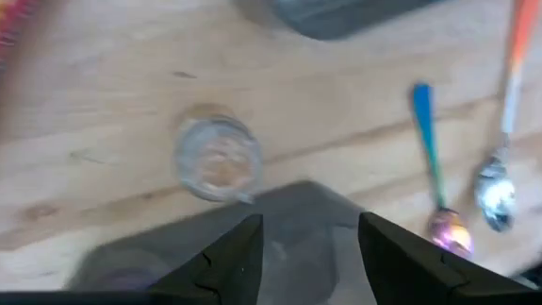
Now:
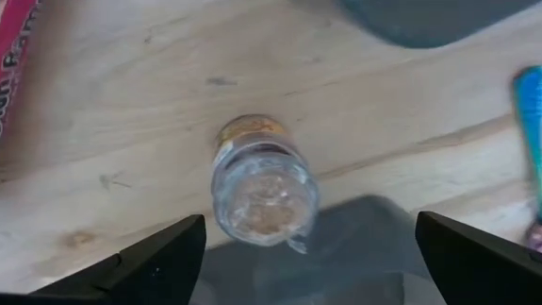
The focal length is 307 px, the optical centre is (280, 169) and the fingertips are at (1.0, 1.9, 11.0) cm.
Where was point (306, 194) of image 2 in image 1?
[252, 157]
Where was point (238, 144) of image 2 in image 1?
[199, 121]
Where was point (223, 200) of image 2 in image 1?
[187, 162]
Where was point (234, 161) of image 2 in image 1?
[196, 130]
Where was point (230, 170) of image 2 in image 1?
[193, 137]
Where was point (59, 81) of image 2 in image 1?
[39, 63]
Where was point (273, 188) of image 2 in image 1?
[228, 148]
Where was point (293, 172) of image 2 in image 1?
[242, 137]
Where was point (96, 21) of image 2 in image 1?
[80, 15]
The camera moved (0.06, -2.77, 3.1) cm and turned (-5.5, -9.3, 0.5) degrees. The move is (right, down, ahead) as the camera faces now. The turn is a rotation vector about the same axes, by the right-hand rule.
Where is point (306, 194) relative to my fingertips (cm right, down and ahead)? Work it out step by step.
Same point in image 1: (252, 157)
Lens distortion: small
With the camera's turn undone = (252, 157) rotated by (5.5, 9.3, -0.5) degrees = (302, 127)
Shift in y = 127 − 194 = -67 px
Pixels from centre = 127 − 169 = -42 px
Depth = (focal length × move down − pixels from centre × move ahead) ÷ shift = (307 × (-2.77) − (-42) × 3.1) ÷ (-67) = (-850.39 − (-130.2)) ÷ (-67) = -720.19 ÷ (-67) = 10.7 cm
Right of the camera = (x − centre x) × depth ÷ focal length = (306 − 280) × 10.7 ÷ 307 = 0.9 cm
Down from the camera = (y − centre y) × depth ÷ focal length = (194 − 169) × 10.7 ÷ 307 = 0.9 cm
From the fingertips = (right, down, depth) − fingertips = (0.9, 0.9, 10.7) − (1.0, 1.9, 11.0) = (-0.1, -1.0, -0.3) cm
Between the fingers? maybe
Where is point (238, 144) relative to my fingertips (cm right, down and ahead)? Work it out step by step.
Same point in image 1: (199, 121)
Lens distortion: small
With the camera's turn undone = (199, 121) rotated by (5.5, 9.3, -0.5) degrees = (249, 93)
Shift in y = 93 − 144 = -51 px
Pixels from centre = 93 − 169 = -76 px
Depth = (focal length × move down − pixels from centre × move ahead) ÷ shift = (307 × (-2.77) − (-76) × 3.1) ÷ (-51) = (-850.39 − (-235.6)) ÷ (-51) = -614.79 ÷ (-51) = 12.1 cm
Right of the camera = (x − centre x) × depth ÷ focal length = (238 − 280) × 12.1 ÷ 307 = -1.7 cm
Down from the camera = (y − centre y) × depth ÷ focal length = (144 − 169) × 12.1 ÷ 307 = -1.0 cm
From the fingertips = (right, down, depth) − fingertips = (-1.7, -1.0, 12.1) − (1.0, 1.9, 11.0) = (-2.7, -2.9, 1.1) cm
Between the fingers? no
